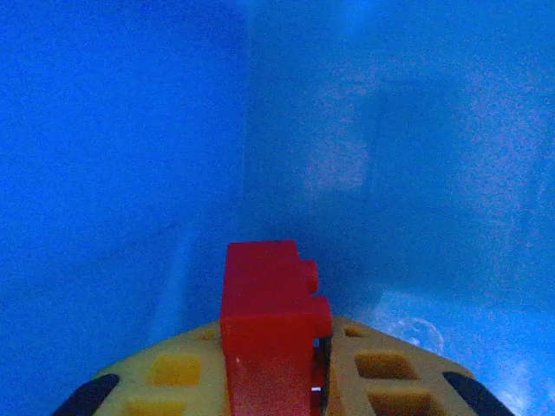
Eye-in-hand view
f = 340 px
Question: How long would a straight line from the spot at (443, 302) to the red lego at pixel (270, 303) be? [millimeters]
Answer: 63mm.

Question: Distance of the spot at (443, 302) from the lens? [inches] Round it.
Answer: 4in.

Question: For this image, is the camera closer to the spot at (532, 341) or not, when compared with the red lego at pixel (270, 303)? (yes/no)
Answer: No.

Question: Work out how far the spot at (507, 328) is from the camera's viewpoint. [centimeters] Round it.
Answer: 10cm.

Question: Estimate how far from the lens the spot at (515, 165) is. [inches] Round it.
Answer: 4in.

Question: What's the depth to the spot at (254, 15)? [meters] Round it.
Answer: 0.10m.

